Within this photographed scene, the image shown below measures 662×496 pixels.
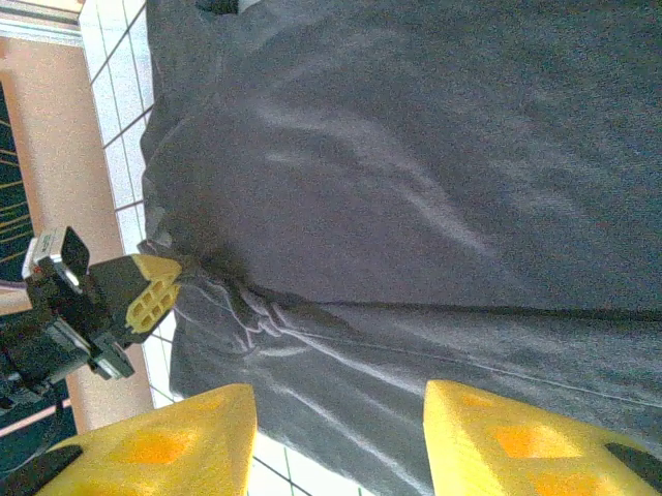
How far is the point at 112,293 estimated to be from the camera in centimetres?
32.2

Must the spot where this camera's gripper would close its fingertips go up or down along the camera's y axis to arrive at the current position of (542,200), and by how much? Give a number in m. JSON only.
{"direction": "up", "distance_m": 0.057}

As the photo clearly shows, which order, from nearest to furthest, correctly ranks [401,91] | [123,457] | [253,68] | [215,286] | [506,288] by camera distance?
[123,457], [506,288], [401,91], [253,68], [215,286]

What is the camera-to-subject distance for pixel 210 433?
2.63 inches

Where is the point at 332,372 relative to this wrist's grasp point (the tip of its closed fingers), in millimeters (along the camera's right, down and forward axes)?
(-1, 56, 215)

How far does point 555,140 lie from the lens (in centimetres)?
16.8

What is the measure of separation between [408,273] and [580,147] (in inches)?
4.27

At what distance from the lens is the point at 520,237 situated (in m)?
0.186

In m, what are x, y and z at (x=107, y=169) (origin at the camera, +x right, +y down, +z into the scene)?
(-0.363, -0.134, 0.659)

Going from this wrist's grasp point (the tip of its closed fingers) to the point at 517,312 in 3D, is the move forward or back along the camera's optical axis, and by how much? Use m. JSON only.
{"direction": "forward", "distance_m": 0.100}

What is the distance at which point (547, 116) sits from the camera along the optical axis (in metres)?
0.168

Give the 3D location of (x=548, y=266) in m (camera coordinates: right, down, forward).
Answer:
(0.096, 0.006, 0.179)

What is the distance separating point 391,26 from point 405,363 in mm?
192

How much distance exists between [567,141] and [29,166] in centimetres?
73.2

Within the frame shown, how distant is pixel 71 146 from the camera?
2.159ft

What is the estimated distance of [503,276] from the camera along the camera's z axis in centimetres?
19.5

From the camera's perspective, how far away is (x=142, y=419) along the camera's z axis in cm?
7.3

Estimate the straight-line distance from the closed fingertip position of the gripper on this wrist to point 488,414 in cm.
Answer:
3.4

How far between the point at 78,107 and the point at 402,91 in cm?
65.3

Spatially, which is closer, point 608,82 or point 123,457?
point 123,457

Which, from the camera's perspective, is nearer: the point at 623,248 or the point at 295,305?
the point at 623,248

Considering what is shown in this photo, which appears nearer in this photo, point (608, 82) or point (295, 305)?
point (608, 82)

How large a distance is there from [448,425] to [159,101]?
0.479 m

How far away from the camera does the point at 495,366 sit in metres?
0.206

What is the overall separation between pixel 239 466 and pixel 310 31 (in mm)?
258

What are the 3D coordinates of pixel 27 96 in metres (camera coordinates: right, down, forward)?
(-0.469, -0.241, 0.626)

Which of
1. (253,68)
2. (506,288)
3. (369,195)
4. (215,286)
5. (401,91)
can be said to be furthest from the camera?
(215,286)
